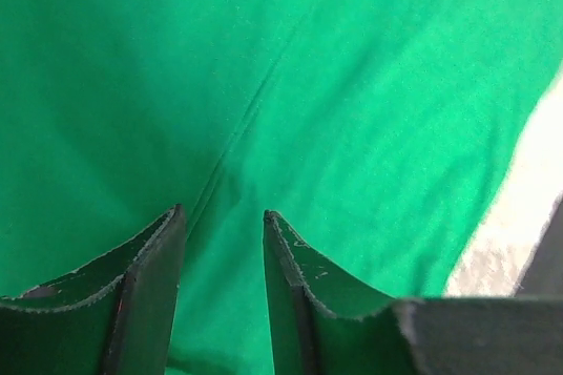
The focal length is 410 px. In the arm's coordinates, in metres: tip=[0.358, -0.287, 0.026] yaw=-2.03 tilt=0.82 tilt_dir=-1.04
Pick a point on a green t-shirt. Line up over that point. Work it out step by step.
Green t-shirt: pixel (220, 41)
Spot straight below the gripper: (208, 210)
Error right in the picture ≈ 0.003 m
Error up in the picture ≈ 0.062 m
Picture right, in the arm's axes = (cos(yaw), sin(yaw)) = (cos(-2.03), sin(-2.03)) = (-0.443, -0.896)
Picture up, in the arm's axes = (-sin(yaw), cos(yaw)) = (0.896, -0.443)
Move = error right × picture right + error up × picture up = 0.003 × (-0.443, -0.896) + 0.062 × (0.896, -0.443) = (0.054, -0.030) m
Target = tip + move = (0.358, -0.287) + (0.054, -0.030) = (0.412, -0.317) m
Length of the move = √(0.054² + (-0.030)²) = 0.062 m
Lined up already (within 0.02 m)? 0.062 ≥ 0.02, so no
